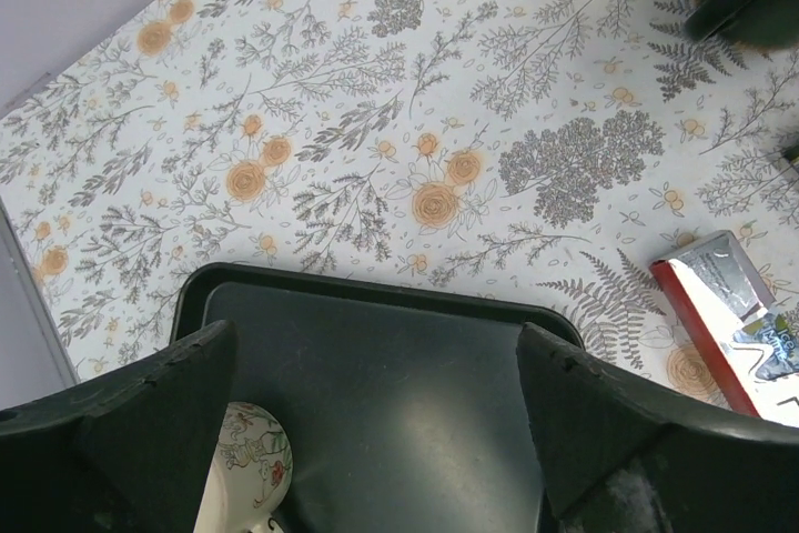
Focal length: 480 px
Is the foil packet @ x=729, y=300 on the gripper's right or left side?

right

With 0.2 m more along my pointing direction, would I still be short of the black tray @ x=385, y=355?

no

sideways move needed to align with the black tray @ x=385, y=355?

right 0.006 m

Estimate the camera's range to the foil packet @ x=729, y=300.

0.319 m

